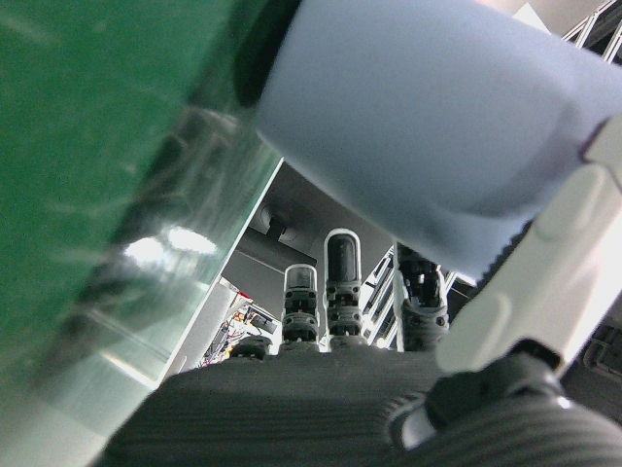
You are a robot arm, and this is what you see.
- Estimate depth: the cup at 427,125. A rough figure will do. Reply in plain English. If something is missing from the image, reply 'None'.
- Relative to the camera, the cup at 427,125 sits at a depth of 4 inches.
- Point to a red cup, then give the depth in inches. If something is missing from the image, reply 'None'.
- None
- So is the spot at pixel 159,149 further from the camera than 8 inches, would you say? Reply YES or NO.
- NO
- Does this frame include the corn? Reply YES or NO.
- NO
